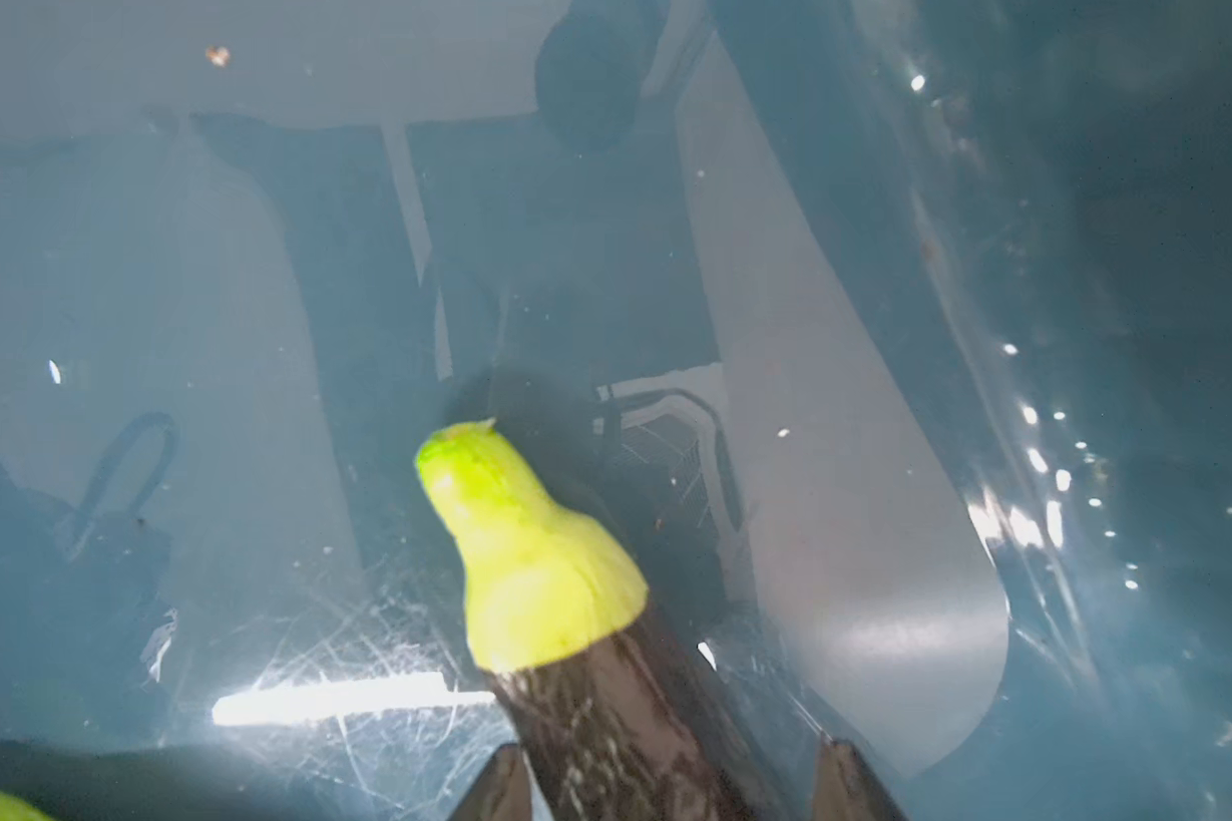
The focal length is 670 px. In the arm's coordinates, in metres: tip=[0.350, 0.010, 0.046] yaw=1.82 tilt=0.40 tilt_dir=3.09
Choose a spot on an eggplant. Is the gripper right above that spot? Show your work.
Eggplant: pixel (645, 771)
Spot straight below the gripper: (675, 772)
Offset right in the image ≈ -0.004 m
Offset up in the image ≈ 0.003 m
Image right, in the arm's axes = (cos(yaw), sin(yaw)) = (cos(1.82), sin(1.82)) = (-0.247, 0.969)
Image up, in the arm's axes = (-sin(yaw), cos(yaw)) = (-0.969, -0.247)
Move = offset right * image right + offset up * image up = -0.004 * (-0.247, 0.969) + 0.003 * (-0.969, -0.247) = (-0.002, -0.005) m
Target = tip + move = (0.350, 0.010) + (-0.002, -0.005) = (0.348, 0.005) m
Distance to move = sqrt((-0.002)^2 + (-0.005)^2) = 0.005 m
Lined up (within 0.02 m)? 0.005 < 0.02, so yes
